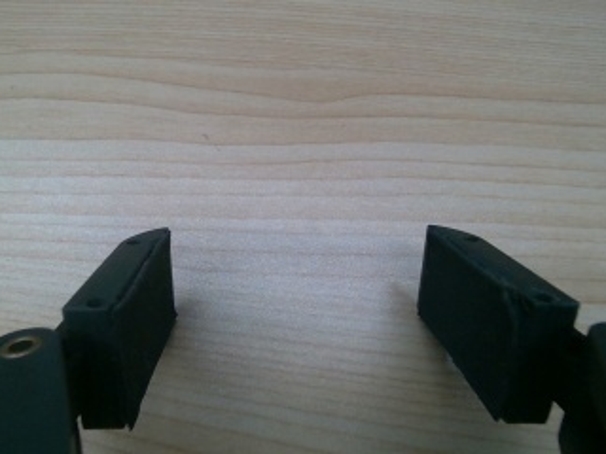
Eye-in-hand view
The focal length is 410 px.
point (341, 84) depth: 6.1 inches
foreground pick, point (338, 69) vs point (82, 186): Point (82, 186)
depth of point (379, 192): 5.1 inches
